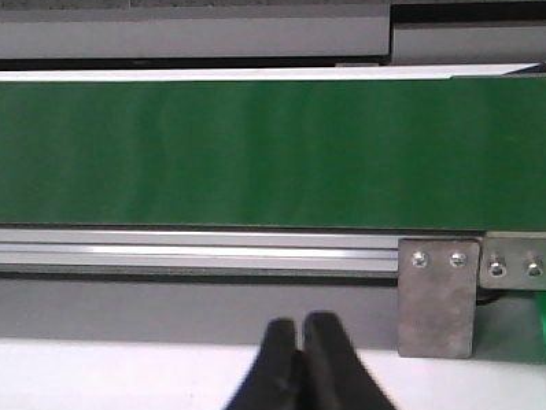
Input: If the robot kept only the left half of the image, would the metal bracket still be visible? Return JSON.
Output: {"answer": "no"}
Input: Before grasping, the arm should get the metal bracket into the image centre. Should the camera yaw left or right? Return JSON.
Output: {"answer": "right"}
